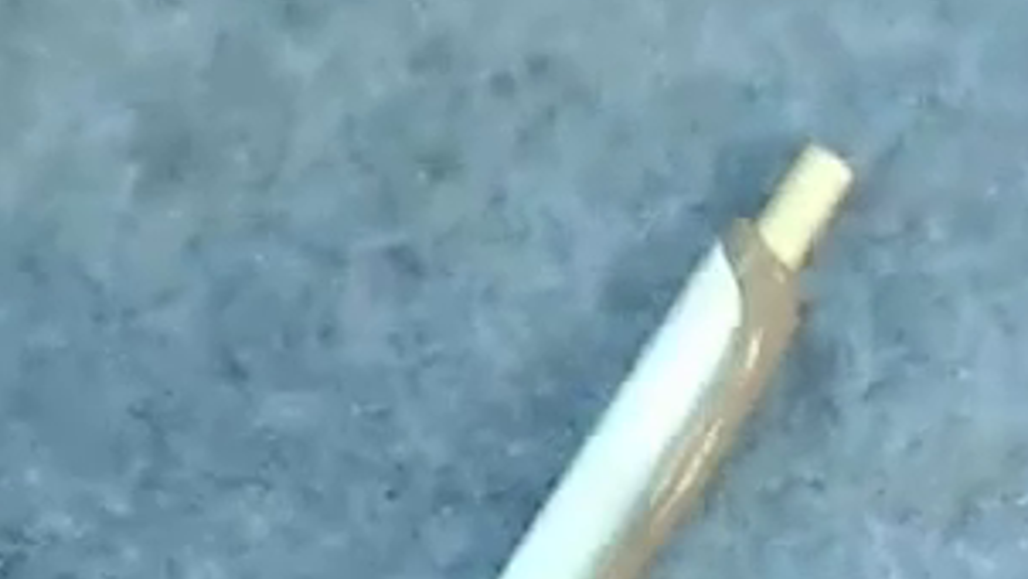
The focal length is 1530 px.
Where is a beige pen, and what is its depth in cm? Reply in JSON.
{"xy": [672, 420], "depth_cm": 16.6}
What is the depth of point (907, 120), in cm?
16.6
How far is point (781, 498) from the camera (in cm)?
17.7
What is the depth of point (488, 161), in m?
0.17
